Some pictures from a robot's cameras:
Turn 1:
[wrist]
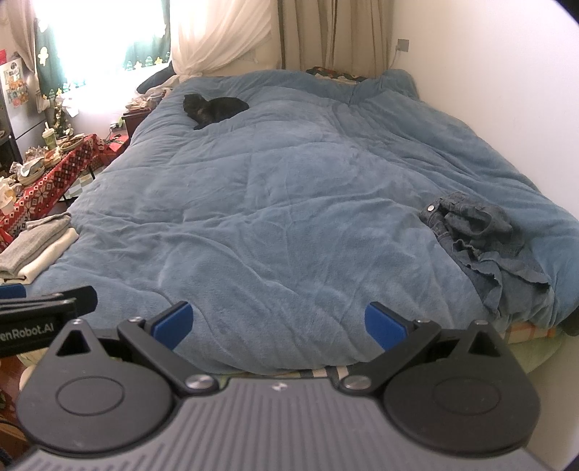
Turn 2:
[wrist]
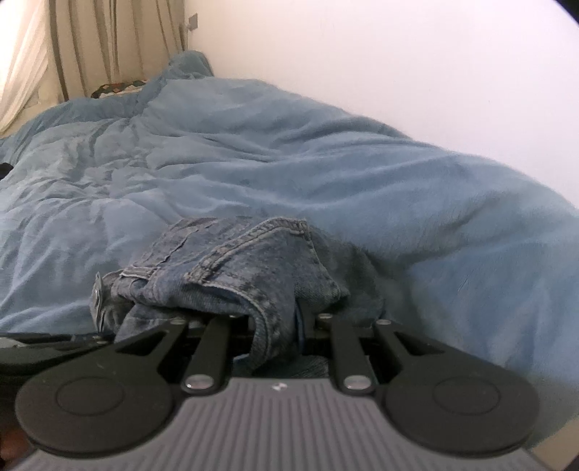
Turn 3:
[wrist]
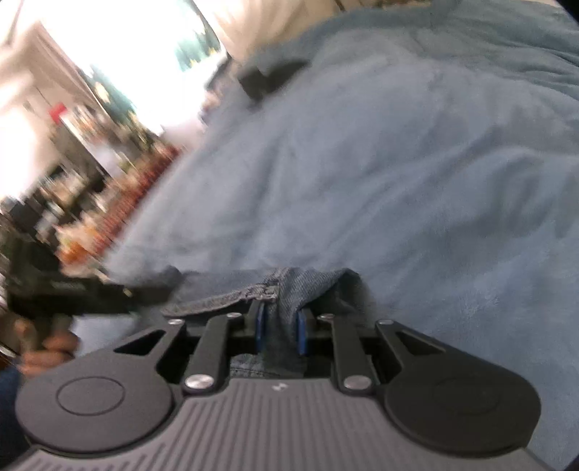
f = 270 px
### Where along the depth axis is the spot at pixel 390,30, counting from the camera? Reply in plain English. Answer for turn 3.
The spot at pixel 390,30 appears at a camera distance of 81.6cm.

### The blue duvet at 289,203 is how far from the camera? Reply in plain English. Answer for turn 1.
By my estimate, the blue duvet at 289,203 is 57.1cm from the camera.

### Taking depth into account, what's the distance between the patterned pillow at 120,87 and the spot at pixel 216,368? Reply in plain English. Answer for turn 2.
The straight-line distance between the patterned pillow at 120,87 and the spot at pixel 216,368 is 163.3cm.

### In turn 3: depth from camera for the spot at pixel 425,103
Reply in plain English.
The camera sees the spot at pixel 425,103 at a depth of 23.0cm.

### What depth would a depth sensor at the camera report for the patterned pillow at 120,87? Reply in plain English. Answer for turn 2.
The patterned pillow at 120,87 appears at a camera distance of 113.9cm.

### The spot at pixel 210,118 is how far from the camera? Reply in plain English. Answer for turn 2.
From the lens, the spot at pixel 210,118 is about 51.4cm away.

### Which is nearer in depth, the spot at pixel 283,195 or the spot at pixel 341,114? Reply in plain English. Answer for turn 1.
Depth-wise, of the spot at pixel 283,195 and the spot at pixel 341,114, the nearer is the spot at pixel 283,195.

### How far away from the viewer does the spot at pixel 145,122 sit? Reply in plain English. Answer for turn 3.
The estimated depth of the spot at pixel 145,122 from the camera is 259.2cm.

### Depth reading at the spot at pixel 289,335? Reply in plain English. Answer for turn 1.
The spot at pixel 289,335 appears at a camera distance of 37.4cm.

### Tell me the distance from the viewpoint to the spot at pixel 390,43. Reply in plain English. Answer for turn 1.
The spot at pixel 390,43 is at a depth of 134.4cm.

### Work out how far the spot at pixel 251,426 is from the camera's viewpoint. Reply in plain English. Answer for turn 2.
The spot at pixel 251,426 sits 4.4cm from the camera.

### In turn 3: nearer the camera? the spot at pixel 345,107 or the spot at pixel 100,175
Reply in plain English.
The nearer to the camera, of the spot at pixel 345,107 and the spot at pixel 100,175, is the spot at pixel 345,107.

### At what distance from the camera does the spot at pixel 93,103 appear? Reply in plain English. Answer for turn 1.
Relative to the camera, the spot at pixel 93,103 sits at a depth of 192.2cm.

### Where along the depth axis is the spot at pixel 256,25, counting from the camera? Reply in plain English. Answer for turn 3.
The distance from the camera to the spot at pixel 256,25 is 140.1cm.

